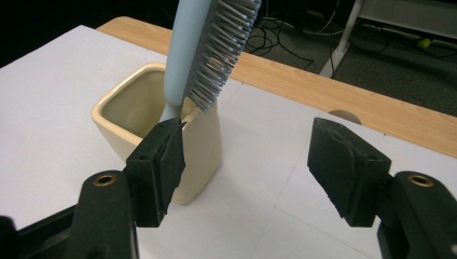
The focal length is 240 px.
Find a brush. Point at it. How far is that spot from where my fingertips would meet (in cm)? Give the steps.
Where the fingertips would meet: pixel (246, 143), depth ≈ 11.2 cm
Brush: pixel (213, 24), depth ≈ 13.4 cm
Ahead = object depth - fingertip depth = 13.4 - 11.2 = 2.2 cm
Right of the fingertips ≈ -1.7 cm
Down from the fingertips ≈ -6.7 cm
Distance = √(ahead² + right² + down²) = √(2.2² + (-1.7)² + (-6.7)²) = 7.3 cm
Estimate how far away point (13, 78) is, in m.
0.391
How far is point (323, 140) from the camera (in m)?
0.091
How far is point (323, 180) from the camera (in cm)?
9.1
